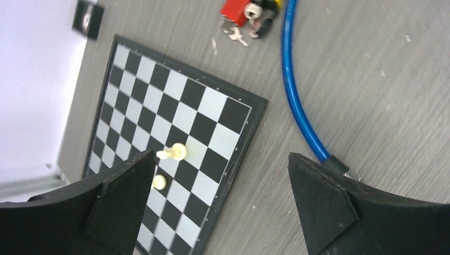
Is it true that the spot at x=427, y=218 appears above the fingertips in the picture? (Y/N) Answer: N.
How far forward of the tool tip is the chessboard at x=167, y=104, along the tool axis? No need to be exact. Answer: The chessboard at x=167, y=104 is 0.16 meters ahead.
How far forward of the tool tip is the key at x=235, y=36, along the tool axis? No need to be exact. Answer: The key at x=235, y=36 is 0.20 meters ahead.
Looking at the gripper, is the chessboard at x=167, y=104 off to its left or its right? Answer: Left, that's it.
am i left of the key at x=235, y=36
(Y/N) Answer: Y.
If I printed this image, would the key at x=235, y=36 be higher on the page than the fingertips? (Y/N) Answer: Y.
